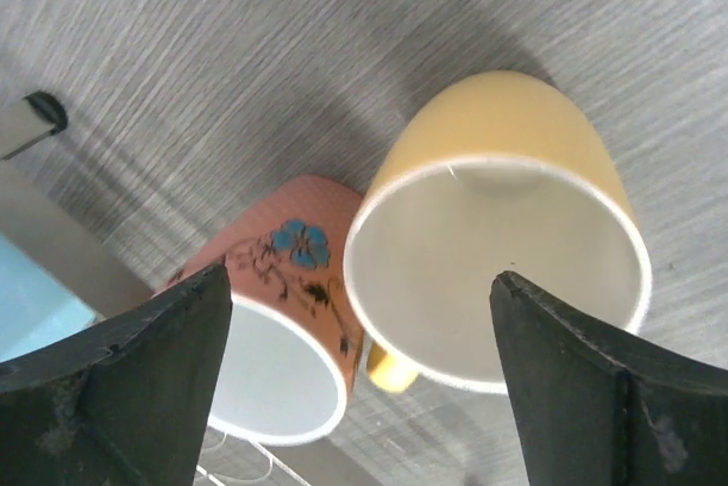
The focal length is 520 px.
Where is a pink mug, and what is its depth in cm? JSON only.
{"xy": [289, 362], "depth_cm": 22.0}
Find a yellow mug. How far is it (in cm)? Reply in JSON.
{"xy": [496, 197], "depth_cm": 23.5}
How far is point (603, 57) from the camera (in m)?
0.197
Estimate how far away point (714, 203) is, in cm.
21.8
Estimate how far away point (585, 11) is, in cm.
19.0
